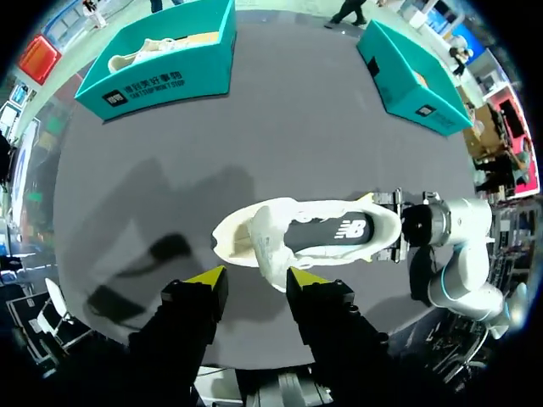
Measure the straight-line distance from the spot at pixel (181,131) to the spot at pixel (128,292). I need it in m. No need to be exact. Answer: 0.37 m
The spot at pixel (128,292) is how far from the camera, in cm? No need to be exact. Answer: 28 cm
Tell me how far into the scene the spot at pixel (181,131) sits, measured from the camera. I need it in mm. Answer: 317 mm
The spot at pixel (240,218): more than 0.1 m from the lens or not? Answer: yes
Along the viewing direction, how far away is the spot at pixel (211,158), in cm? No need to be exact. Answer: 32 cm
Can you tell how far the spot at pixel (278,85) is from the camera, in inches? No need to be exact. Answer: 13 in
